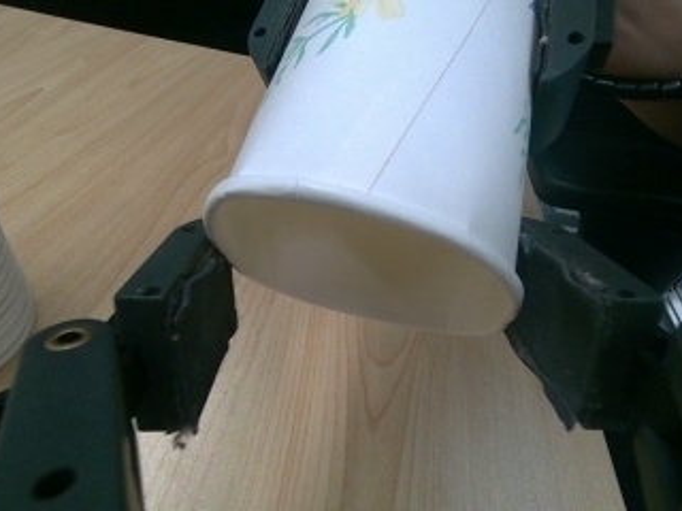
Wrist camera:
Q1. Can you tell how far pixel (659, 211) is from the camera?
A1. 31.2 cm.

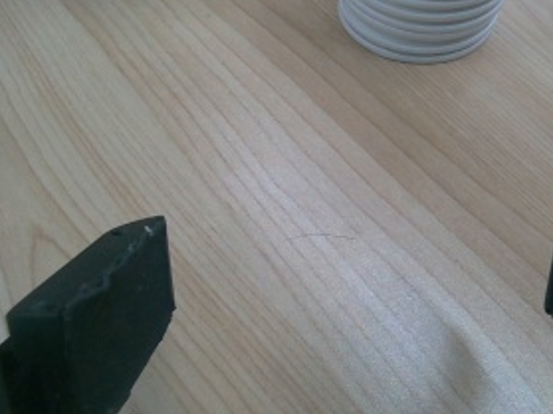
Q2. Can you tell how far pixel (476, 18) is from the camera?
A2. 16.5 cm.

